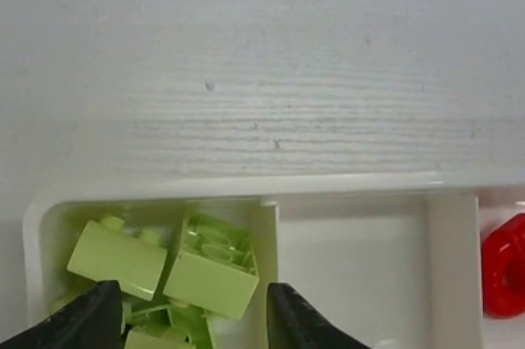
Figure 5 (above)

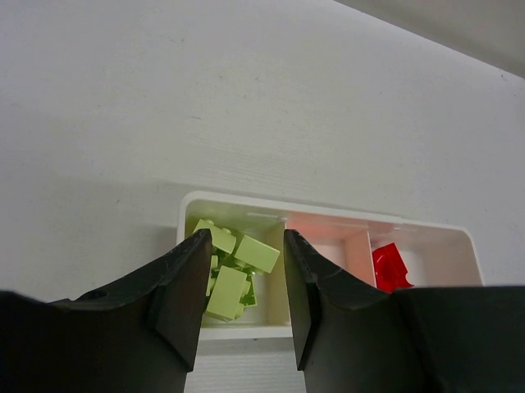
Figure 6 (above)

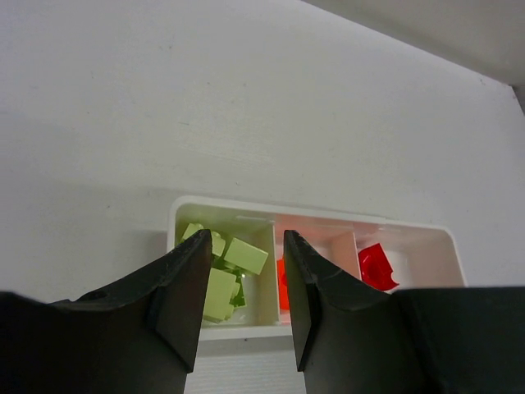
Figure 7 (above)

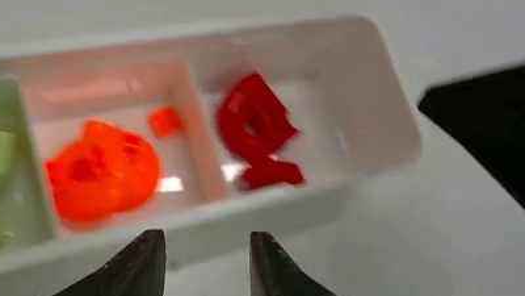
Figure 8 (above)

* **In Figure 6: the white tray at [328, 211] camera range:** 26.7cm
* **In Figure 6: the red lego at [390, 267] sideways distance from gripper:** right by 13.4cm
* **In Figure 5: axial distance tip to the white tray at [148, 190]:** 4.6cm
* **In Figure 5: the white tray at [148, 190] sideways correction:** left by 1.9cm
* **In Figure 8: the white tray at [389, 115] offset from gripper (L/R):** right by 9.9cm
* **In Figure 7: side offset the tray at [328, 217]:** right by 6.2cm
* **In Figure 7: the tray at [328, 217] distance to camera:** 27.9cm
